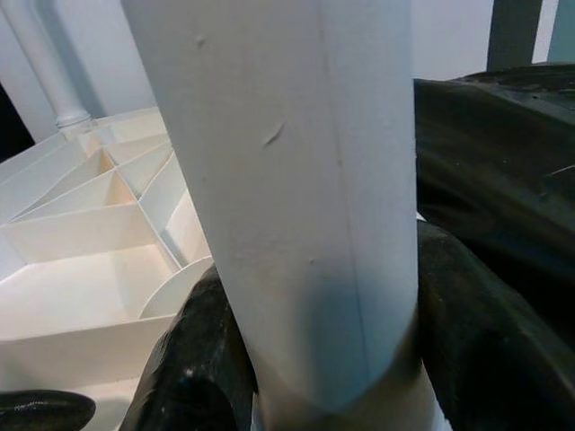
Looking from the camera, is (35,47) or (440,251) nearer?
(440,251)

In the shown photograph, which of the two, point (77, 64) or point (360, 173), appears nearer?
point (360, 173)

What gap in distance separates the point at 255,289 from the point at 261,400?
0.026 m

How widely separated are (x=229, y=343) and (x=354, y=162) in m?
0.036

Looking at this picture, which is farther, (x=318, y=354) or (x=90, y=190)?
(x=90, y=190)

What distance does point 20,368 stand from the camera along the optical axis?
0.182 metres

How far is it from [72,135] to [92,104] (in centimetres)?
10.0

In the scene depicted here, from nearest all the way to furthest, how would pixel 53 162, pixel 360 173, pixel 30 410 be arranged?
1. pixel 360 173
2. pixel 30 410
3. pixel 53 162

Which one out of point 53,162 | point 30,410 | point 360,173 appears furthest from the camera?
point 53,162

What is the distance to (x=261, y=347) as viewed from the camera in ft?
0.207

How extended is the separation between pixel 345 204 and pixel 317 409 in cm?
3.8

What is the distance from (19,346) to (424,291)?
0.643ft

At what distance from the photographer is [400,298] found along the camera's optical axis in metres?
0.060

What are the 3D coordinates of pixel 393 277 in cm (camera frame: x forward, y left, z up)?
(5.8, -1.7, -1.1)

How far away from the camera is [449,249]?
6.7 cm

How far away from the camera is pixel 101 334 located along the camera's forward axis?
0.592 ft

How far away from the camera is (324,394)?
0.206ft

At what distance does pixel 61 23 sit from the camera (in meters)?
0.559

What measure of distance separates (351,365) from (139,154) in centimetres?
43.3

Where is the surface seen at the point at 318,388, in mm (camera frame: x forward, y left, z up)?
(62, -6, -31)

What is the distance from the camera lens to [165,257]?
0.264 m

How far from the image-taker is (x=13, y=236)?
0.977 feet

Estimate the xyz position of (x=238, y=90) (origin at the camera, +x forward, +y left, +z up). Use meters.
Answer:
(0.050, 0.006, 0.016)
